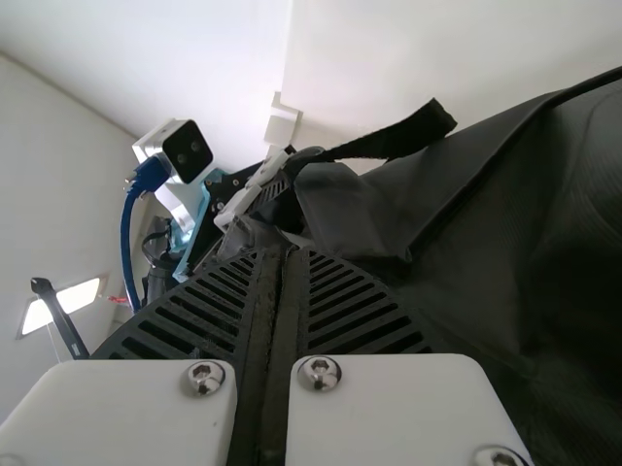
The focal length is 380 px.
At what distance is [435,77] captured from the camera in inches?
19.70

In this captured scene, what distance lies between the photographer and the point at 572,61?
386 mm

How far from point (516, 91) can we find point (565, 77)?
0.062m

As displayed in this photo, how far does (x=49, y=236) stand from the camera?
98.61 inches

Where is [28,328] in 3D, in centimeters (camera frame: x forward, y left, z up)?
(247.7, 185.7, -63.2)

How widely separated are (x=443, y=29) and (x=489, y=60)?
70 mm

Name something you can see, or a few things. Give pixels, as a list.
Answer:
- dark bag (545,244)

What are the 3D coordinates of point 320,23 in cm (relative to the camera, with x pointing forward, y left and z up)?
(46.7, -1.1, 25.7)

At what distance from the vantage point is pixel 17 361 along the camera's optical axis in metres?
2.494

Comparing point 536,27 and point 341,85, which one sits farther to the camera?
point 341,85

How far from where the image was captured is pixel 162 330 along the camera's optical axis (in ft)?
0.263

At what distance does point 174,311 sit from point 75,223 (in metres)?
3.122

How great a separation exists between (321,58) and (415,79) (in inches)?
5.43

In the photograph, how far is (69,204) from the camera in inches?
102.69

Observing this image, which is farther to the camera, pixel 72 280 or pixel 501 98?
pixel 72 280

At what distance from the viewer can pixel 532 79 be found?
0.437m

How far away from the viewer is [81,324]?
121.28 inches

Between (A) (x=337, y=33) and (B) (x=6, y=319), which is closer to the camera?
(A) (x=337, y=33)
